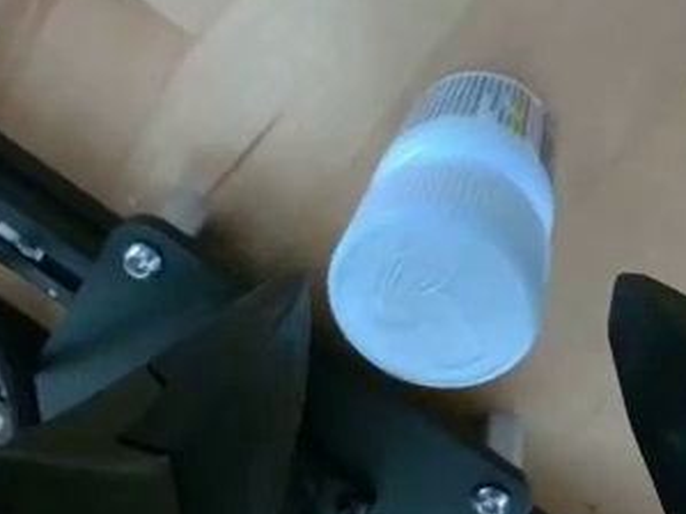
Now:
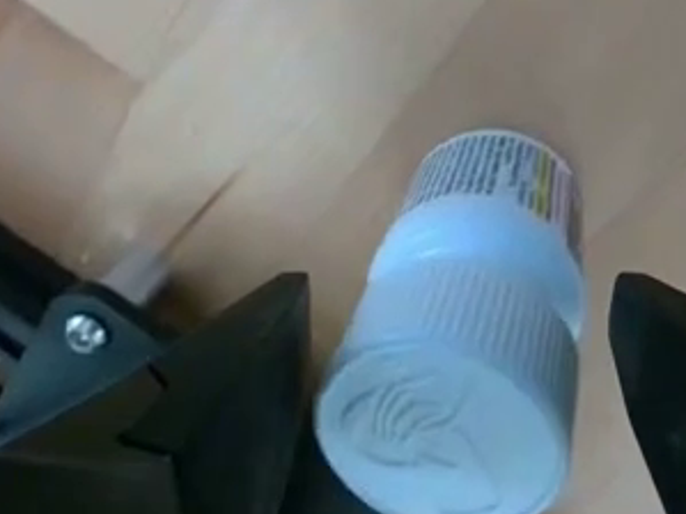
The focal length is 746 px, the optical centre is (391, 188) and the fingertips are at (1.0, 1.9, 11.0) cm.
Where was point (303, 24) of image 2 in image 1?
out of view
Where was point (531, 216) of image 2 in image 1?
[508, 133]
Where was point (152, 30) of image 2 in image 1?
out of view
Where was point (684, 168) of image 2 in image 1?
[670, 110]
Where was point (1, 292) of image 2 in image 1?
[60, 228]
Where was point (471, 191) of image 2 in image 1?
[457, 114]
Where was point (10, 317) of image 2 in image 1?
[69, 252]
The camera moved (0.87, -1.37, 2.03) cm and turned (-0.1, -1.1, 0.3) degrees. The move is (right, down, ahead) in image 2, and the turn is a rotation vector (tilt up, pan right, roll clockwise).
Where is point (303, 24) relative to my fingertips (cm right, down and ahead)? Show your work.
In image 1: out of view, so can't triangulate
Estimated depth ≈ 14.5 cm
Right of the camera = (x - centre x) * depth / focal length = (303 - 391) * 14.5 / 746 = -1.7 cm
Down from the camera = (y - centre y) * depth / focal length = (24 - 188) * 14.5 / 746 = -3.2 cm
Offset = (right, down, depth) - fingertips = (-1.7, -3.2, 14.5) - (1.0, 1.9, 11.0) = (-2.7, -5.1, 3.5) cm
Is that point where the fingertips would close? no
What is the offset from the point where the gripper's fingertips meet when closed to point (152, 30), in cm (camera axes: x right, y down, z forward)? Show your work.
In image 1: out of view, so can't triangulate
Estimated depth ≈ 15.3 cm
Right of the camera = (x - centre x) * depth / focal length = (152 - 391) * 15.3 / 746 = -4.9 cm
Down from the camera = (y - centre y) * depth / focal length = (30 - 188) * 15.3 / 746 = -3.2 cm
Offset = (right, down, depth) - fingertips = (-4.9, -3.2, 15.3) - (1.0, 1.9, 11.0) = (-5.9, -5.1, 4.3) cm
Is that point where the fingertips would close? no
